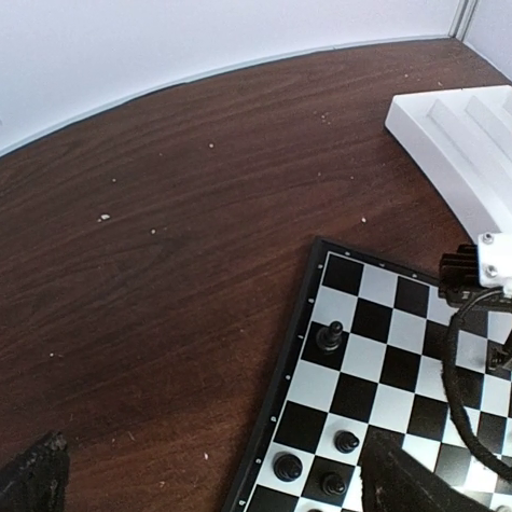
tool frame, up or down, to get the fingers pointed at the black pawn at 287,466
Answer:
down
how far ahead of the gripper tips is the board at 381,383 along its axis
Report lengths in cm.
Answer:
12.2 cm
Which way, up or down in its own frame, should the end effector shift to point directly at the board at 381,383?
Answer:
down
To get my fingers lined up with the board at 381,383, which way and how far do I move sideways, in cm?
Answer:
right by 12.2 cm
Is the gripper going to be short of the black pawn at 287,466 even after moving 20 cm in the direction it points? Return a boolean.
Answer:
false
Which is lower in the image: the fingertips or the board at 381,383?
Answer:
the fingertips
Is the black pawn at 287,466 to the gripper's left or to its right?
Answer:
right
